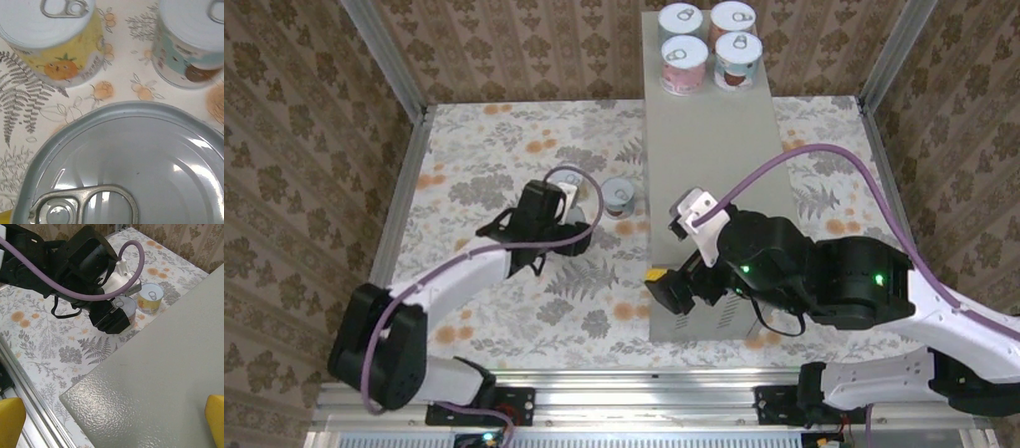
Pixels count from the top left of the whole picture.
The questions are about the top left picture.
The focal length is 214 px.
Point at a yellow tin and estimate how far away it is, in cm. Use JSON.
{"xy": [52, 41], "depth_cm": 14.4}
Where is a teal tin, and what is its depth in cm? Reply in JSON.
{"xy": [197, 44], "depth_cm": 14.4}
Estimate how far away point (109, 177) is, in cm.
6.5
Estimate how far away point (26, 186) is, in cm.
6.3
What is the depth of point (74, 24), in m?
0.147
